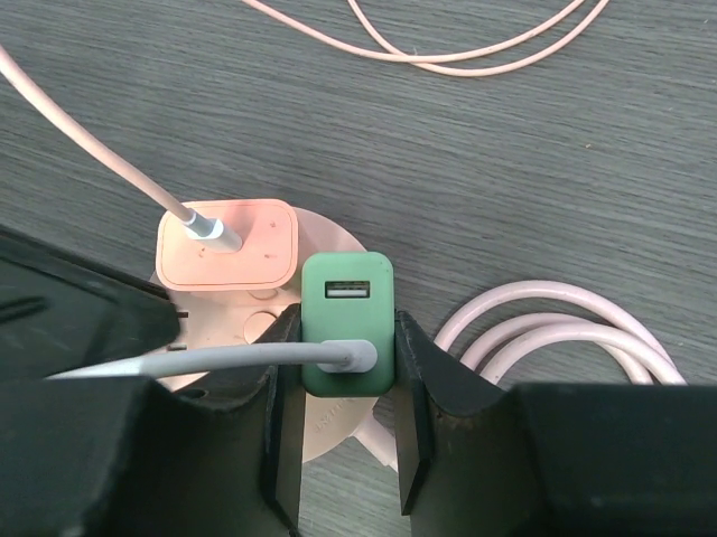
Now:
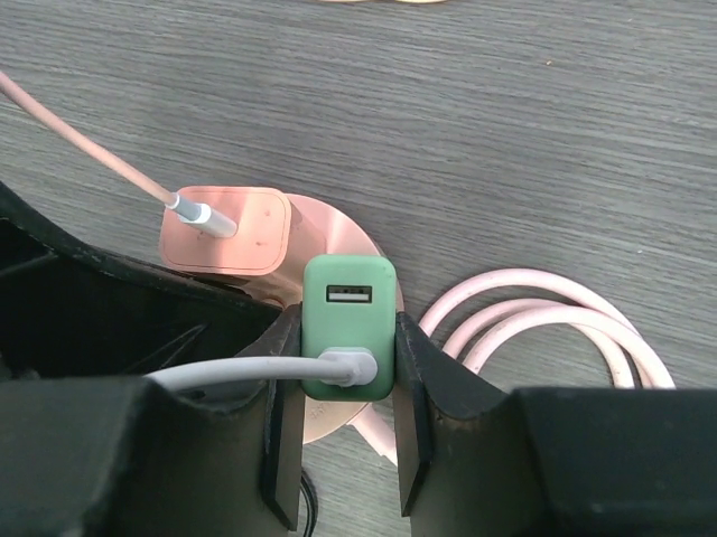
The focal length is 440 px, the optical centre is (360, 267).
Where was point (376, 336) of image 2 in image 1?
moved
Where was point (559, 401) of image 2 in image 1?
on the gripper
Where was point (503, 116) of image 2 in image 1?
[540, 196]
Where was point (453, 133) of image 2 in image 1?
[488, 210]
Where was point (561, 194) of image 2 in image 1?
[599, 278]
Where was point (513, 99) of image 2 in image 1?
[551, 179]
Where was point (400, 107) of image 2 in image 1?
[435, 180]
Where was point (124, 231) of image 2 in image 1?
hidden
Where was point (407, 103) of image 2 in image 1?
[442, 176]
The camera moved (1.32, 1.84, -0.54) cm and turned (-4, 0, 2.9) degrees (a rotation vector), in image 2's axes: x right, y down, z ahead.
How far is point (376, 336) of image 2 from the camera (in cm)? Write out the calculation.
Same point in image 1: it moved, so can't triangulate
Estimated depth: about 11.7 cm
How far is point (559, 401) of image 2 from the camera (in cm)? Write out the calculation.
Same point in image 1: it moves with the camera, so can't triangulate
Estimated depth: about 3.3 cm
